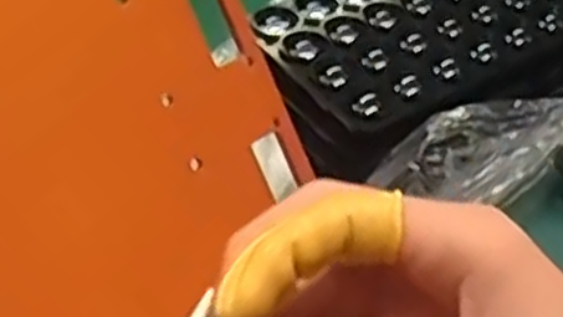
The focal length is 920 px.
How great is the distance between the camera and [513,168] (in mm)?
438

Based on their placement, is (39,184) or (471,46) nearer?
(39,184)

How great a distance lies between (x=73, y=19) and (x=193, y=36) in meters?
0.040

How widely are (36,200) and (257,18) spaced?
170 millimetres

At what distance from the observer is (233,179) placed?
33.0cm

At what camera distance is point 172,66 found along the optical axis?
1.047ft

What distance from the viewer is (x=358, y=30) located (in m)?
0.432

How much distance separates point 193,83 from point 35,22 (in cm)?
5.5

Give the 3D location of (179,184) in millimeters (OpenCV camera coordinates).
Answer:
(-34, 9, 321)

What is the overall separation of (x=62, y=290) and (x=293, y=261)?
94 millimetres

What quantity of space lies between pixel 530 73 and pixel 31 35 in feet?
0.793

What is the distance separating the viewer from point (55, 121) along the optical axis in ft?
0.988

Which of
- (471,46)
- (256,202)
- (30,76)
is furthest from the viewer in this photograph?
(471,46)

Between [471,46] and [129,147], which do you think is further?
[471,46]

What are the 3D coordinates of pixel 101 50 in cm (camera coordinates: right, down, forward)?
(-5.7, -3.5, 30.7)

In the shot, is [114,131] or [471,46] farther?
[471,46]

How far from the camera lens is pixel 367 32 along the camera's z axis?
1.416 feet

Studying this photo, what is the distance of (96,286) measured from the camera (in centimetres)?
30.5

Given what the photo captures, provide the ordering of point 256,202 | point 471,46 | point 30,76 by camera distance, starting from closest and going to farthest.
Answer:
point 30,76 < point 256,202 < point 471,46

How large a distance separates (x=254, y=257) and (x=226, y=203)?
89 millimetres

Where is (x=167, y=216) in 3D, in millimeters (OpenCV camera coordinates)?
(-38, 19, 318)

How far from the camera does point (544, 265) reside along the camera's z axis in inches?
9.86

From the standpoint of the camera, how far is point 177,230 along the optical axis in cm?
32.0
